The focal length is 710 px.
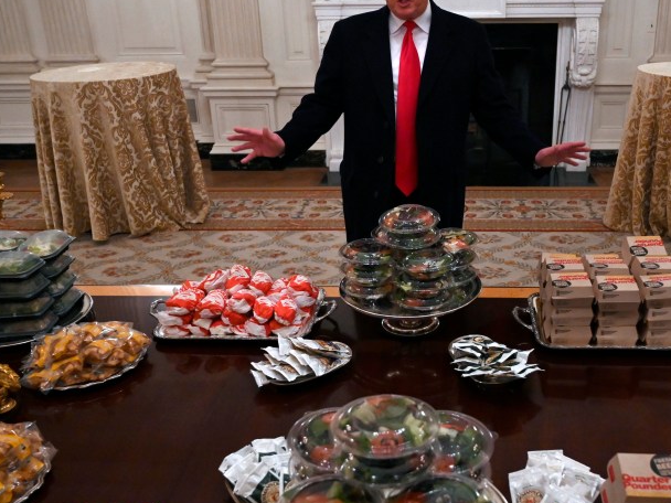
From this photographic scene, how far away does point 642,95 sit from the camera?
3759 mm

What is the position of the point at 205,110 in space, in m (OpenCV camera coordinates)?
(-1.04, -1.14, 5.87)

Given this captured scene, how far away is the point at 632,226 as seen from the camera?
12.7 feet

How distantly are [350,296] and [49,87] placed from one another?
311cm

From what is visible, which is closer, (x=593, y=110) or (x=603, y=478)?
(x=603, y=478)

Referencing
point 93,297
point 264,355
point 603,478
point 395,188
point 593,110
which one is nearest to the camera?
point 603,478

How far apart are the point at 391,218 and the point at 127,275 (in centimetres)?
250

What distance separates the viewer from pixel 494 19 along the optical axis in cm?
520

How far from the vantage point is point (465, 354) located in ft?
4.54

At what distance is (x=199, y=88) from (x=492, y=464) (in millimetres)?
5077

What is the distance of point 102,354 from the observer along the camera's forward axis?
147 cm

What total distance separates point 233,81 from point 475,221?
2.39 m

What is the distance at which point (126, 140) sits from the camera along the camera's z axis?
13.4ft

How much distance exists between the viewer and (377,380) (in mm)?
1383

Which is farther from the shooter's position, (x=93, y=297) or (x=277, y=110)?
(x=277, y=110)

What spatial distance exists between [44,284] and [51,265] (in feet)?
0.22

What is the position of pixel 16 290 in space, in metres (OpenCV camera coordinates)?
(-0.68, 0.09, 1.58)

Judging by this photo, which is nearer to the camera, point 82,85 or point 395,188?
point 395,188

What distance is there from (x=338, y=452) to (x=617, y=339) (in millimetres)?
789

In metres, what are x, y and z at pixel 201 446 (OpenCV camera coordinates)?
(-0.23, 0.34, 1.24)

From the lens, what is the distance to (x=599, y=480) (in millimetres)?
1028

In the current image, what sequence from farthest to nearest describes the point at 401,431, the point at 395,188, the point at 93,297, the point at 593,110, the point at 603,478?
the point at 593,110, the point at 395,188, the point at 93,297, the point at 603,478, the point at 401,431

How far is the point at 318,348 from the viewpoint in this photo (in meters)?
1.44
